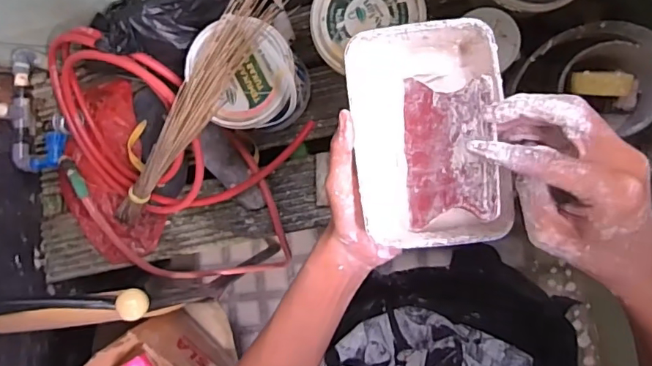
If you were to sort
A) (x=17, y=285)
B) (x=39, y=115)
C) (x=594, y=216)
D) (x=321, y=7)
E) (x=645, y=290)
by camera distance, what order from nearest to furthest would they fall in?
(x=594, y=216) < (x=645, y=290) < (x=321, y=7) < (x=17, y=285) < (x=39, y=115)

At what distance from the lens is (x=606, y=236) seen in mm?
305

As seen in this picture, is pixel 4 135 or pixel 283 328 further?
pixel 4 135

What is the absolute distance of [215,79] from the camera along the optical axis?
0.83m

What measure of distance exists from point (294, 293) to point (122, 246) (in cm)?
73.2

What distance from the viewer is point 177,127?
845 mm

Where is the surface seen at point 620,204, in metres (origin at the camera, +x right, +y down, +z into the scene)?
(0.168, 0.012, 0.288)

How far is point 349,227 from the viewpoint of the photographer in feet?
1.36

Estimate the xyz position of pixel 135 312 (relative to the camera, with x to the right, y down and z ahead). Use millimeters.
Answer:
(-252, 171, 671)

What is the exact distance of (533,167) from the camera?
30.6 centimetres

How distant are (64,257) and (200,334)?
1.131ft

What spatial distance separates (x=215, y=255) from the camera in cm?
163.9

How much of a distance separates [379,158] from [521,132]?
117mm

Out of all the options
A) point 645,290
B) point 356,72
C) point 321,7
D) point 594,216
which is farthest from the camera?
point 321,7

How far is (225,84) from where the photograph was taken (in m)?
0.84

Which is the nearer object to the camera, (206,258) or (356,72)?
(356,72)

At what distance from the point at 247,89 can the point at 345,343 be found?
505 millimetres

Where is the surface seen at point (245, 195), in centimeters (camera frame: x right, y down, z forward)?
(-16.4, 2.5, 103.5)

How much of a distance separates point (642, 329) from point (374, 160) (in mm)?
221

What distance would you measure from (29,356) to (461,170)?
102.4 centimetres

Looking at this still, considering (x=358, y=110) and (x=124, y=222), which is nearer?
(x=358, y=110)

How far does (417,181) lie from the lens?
0.40 metres

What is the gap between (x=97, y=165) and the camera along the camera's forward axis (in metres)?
1.10
